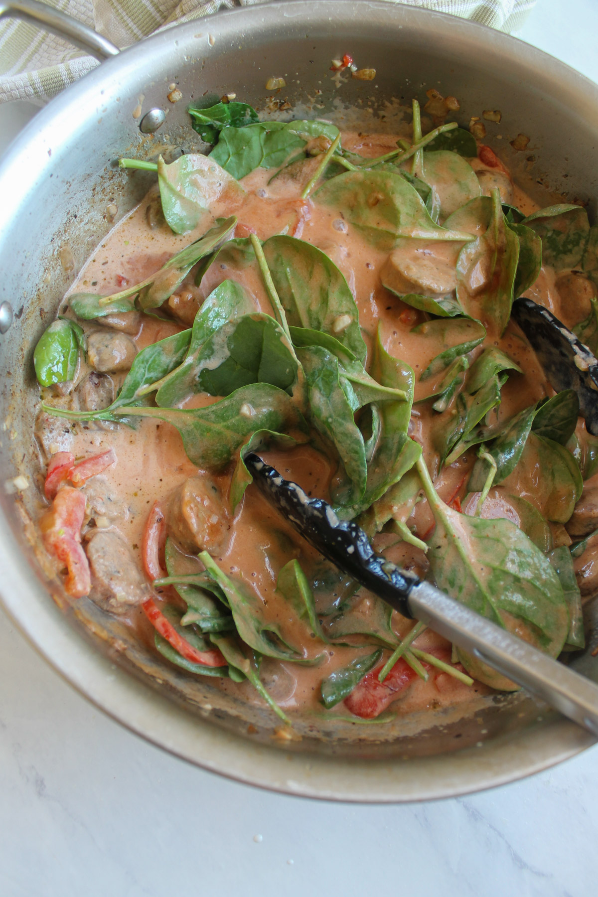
Point (384,649) is how far from the camera?
a) 203 mm
b) 352 mm
b
The spinach stem at (270,285) is how far from the red bell pepper slice at (67,538)?
a) 365 mm
b) 223 mm
c) 596 mm
d) 137 mm
d
How far away does the red bell pepper slice at (67,538) sit from the point where this was shot?
a) 333 mm
b) 529 mm
c) 841 mm
d) 1338 mm
a
How far is the spinach leaf at (495,578) to the sliced sausage at (114,573)?
a) 292 mm
b) 154 mm
c) 43 mm
d) 81 mm
b
Figure out the depth difference between point (52,50) and the closer spinach stem at (270,285)
a) 80 mm
b) 234 mm
c) 137 mm
a
